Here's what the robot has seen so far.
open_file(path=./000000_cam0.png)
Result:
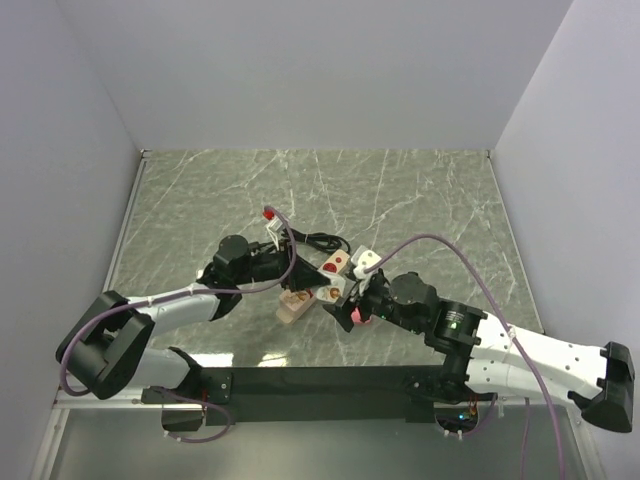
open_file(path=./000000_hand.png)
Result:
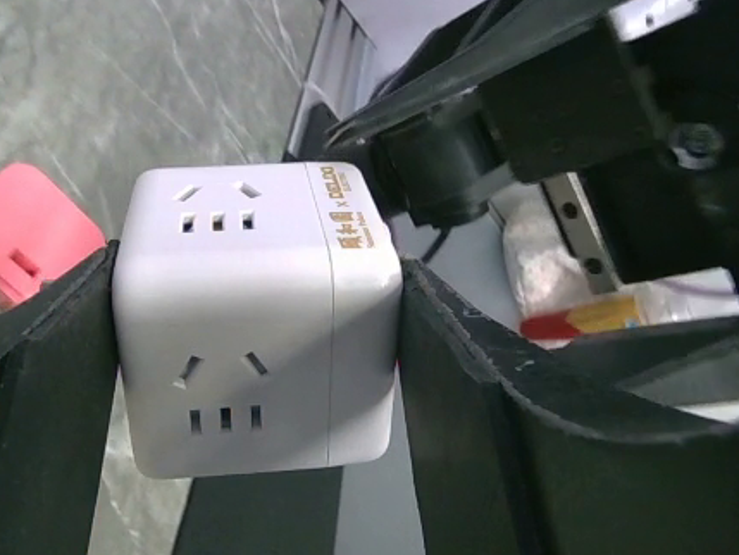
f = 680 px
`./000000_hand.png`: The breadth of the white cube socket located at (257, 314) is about 5.5 centimeters.
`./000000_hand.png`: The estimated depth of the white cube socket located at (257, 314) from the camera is 13.0 centimeters.
